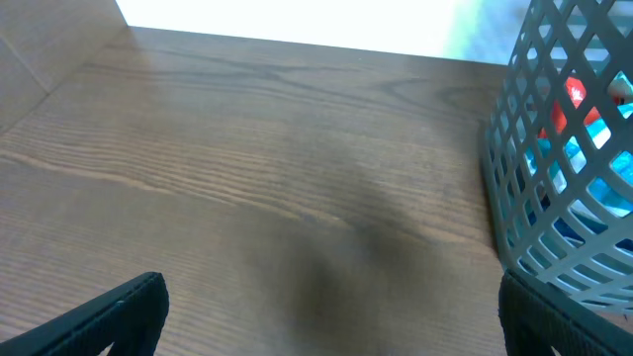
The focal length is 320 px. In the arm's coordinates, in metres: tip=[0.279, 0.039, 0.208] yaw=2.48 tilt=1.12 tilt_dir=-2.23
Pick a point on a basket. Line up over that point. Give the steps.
Basket: pixel (557, 168)
Spot straight below the gripper: below the picture
Offset right in the picture ≈ 0.166 m
Offset up in the picture ≈ 0.111 m
Picture right, in the arm's axes = (cos(yaw), sin(yaw)) = (cos(2.48), sin(2.48)) = (-0.789, 0.614)
Picture up, in the arm's axes = (-sin(yaw), cos(yaw)) = (-0.614, -0.789)
Move = offset right * picture right + offset up * picture up = 0.166 * (-0.789, 0.614) + 0.111 * (-0.614, -0.789) = (-0.199, 0.014) m
New position = tip + move = (0.279, 0.039) + (-0.199, 0.014) = (0.080, 0.053) m
Length of the move = sqrt((-0.199)^2 + 0.014^2) = 0.199 m
Lined up before moving (within 0.02 m)? 0.199 >= 0.02, so no
